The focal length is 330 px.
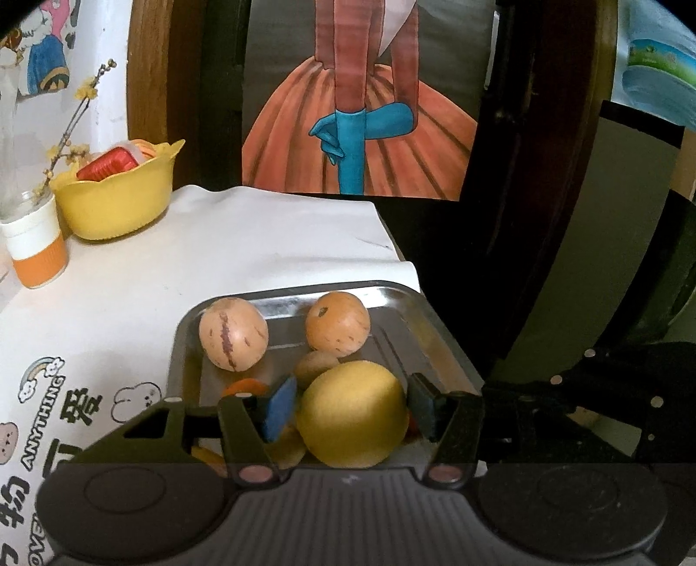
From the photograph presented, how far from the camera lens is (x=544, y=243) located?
698mm

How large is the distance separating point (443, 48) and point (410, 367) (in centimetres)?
77.9

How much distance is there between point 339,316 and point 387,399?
0.266 ft

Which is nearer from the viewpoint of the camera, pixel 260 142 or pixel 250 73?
pixel 250 73

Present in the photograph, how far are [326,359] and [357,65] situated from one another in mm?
698

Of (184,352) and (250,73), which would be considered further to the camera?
(250,73)

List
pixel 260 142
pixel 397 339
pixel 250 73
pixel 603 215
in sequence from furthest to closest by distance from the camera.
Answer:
pixel 260 142
pixel 250 73
pixel 603 215
pixel 397 339

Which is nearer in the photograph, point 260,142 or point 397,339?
point 397,339

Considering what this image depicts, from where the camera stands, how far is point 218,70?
535 millimetres

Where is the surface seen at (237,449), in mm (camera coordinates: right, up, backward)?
(-27, -36, -69)

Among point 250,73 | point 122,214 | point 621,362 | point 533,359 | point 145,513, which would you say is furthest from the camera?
point 533,359

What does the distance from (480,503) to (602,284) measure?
69.4 centimetres

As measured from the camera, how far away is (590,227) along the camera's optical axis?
1.775ft

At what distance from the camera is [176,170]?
507 mm

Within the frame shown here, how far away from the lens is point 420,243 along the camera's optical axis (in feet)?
3.068

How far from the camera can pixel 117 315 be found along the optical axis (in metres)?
0.240

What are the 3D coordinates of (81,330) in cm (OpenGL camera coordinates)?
(-24.6, -2.6, -21.7)

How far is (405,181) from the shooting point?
0.803 meters

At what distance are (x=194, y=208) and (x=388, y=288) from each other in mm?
339

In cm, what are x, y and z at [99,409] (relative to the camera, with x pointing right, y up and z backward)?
(-17.5, -7.5, -16.4)

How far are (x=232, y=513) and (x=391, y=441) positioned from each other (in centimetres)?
11.2

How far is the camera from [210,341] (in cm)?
19.5

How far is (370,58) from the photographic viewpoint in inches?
23.09
